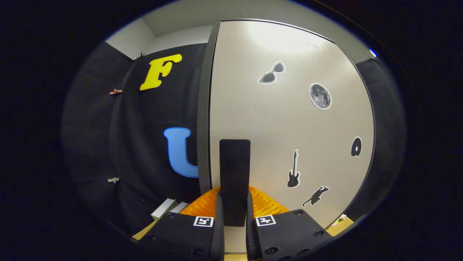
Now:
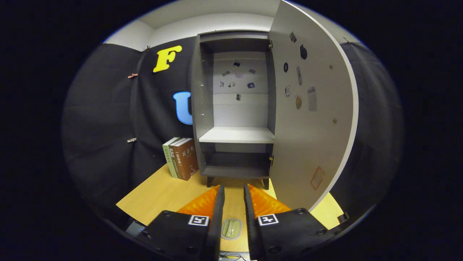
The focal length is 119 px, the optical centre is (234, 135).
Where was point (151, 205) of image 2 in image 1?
out of view
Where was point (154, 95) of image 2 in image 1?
[140, 126]
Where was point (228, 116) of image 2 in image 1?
hidden
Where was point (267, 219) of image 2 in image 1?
on the gripper
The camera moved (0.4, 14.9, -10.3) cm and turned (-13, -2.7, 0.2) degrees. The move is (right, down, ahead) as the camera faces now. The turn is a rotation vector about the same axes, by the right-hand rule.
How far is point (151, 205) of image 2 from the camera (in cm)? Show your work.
Same point in image 1: out of view, so can't triangulate
Depth by eye ≈ 38.0 cm
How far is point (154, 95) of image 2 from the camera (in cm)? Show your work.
Same point in image 1: (140, 126)
Lens distortion: too large to triangulate
Depth by eye ≈ 78.9 cm
